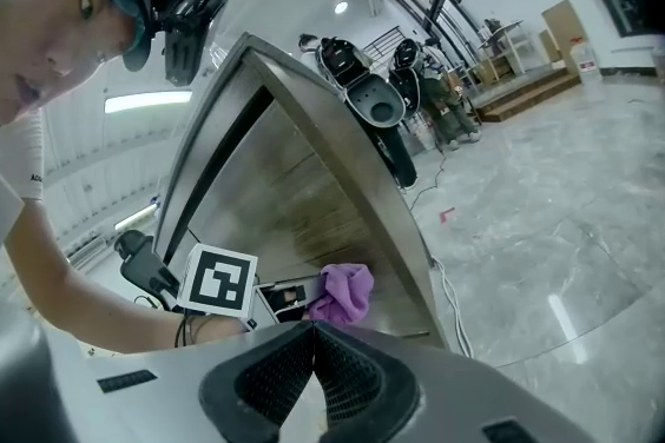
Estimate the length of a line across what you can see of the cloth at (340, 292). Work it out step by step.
Real size ~ 6.5 cm
Edge pixels: (322, 288), (368, 298)
Size in the image = sqrt((368 - 322)**2 + (298 - 288)**2) = 47 px
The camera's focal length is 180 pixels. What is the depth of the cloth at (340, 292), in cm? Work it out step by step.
Distance = focal length * real size / size in the image = 180 * 6.5 / 47 = 24.9 cm
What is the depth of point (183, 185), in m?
0.304
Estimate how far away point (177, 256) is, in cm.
49.4
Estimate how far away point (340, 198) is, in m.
0.214
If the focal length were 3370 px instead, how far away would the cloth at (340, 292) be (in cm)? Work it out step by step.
Distance = focal length * real size / size in the image = 3370 * 6.5 / 47 = 466.1 cm
